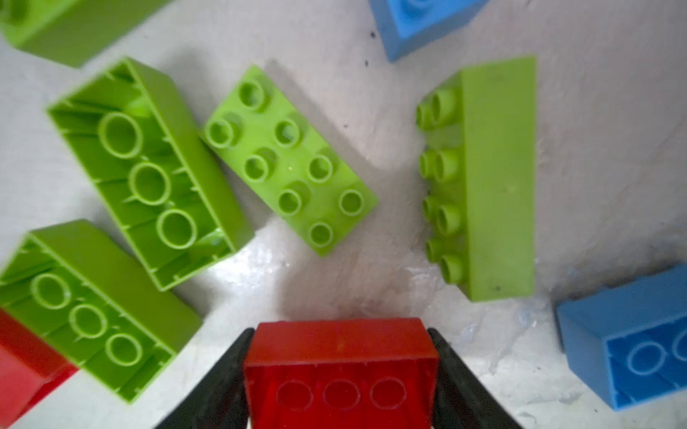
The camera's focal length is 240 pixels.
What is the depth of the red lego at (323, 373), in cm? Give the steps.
Actual span ≈ 6.1 cm
Edge pixels: (244, 373), (436, 373)
Span in the image = 436 - 244 = 192 px
Distance = focal length × actual span / span in the image = 240 × 6.1 / 192 = 7.6 cm
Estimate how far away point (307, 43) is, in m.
0.09
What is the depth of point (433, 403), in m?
0.08
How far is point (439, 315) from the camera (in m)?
0.11
